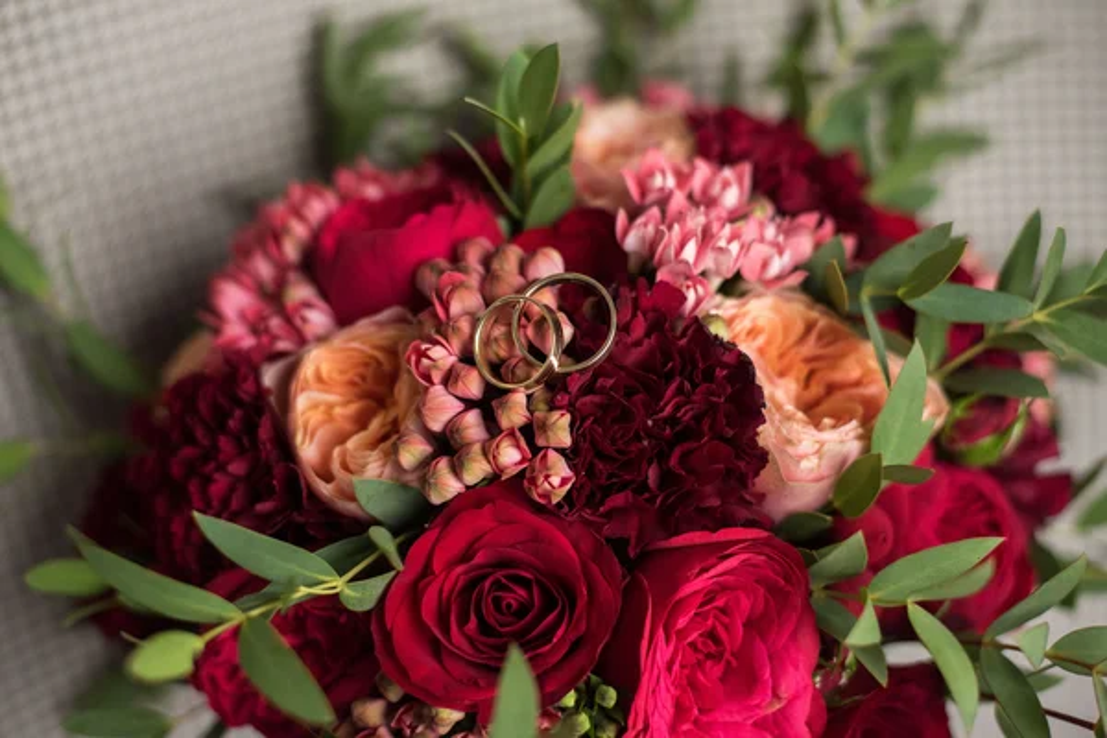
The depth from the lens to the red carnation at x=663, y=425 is 31 cm.
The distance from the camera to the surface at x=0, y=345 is 40 cm.
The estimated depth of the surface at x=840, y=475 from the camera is 33 cm.
